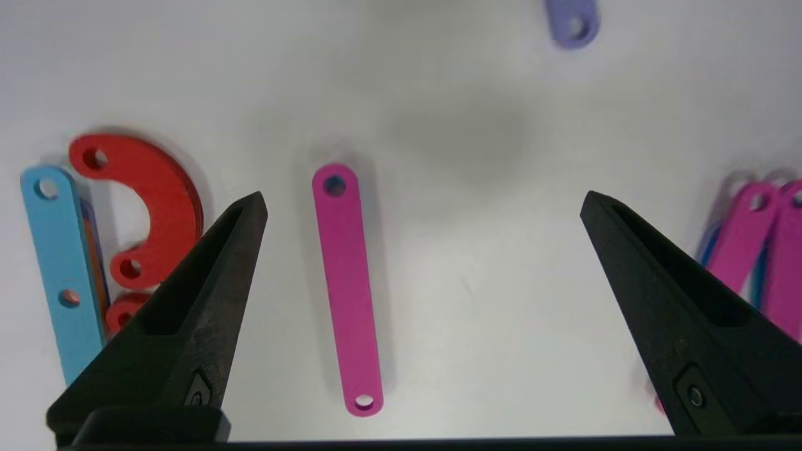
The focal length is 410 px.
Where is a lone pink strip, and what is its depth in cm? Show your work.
Pixel: (347, 289)
Edges: (328, 292), (370, 287)
Apparent size = √((370 − 328)² + (292 − 287)²) = 42 px
True size ≈ 2.0 cm
Depth = focal length × true size ÷ apparent size = 410 × 2.0 ÷ 42 = 19.5 cm
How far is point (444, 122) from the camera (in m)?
0.18
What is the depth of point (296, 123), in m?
0.18
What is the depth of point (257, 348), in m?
0.20
